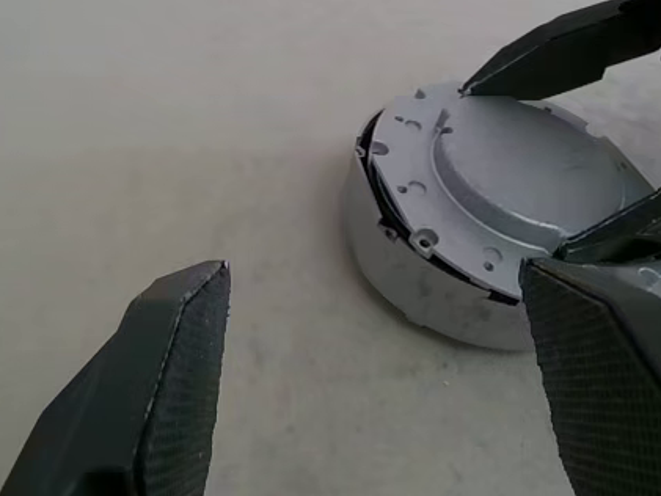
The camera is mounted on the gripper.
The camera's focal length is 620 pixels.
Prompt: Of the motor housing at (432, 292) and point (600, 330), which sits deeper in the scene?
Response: The motor housing at (432, 292)

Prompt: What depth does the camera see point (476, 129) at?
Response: 20.1 centimeters

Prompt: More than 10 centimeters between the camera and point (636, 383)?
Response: No

